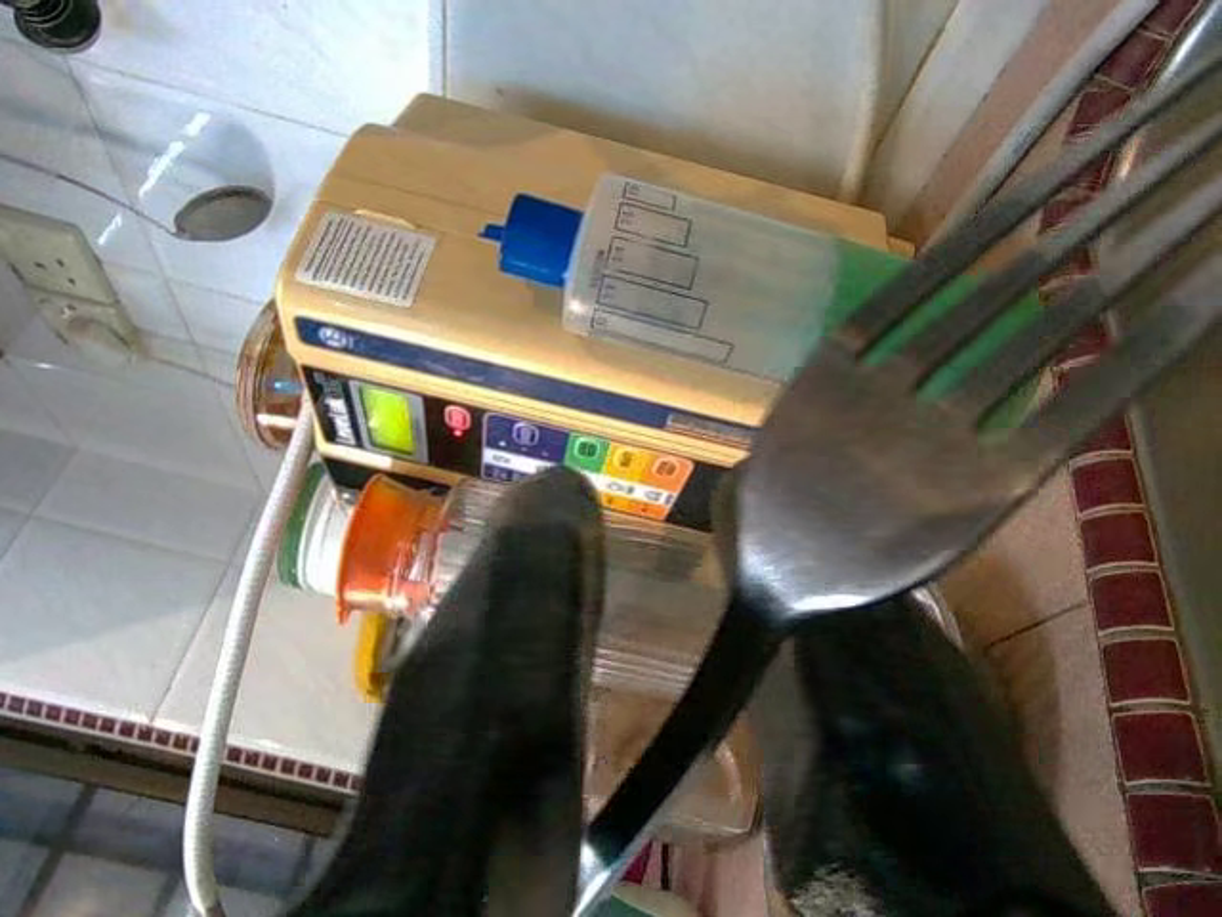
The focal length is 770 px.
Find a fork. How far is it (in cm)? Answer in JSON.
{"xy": [816, 549], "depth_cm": 7.0}
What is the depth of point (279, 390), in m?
0.47
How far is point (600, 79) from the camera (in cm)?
39.6
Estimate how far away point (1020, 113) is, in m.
0.33
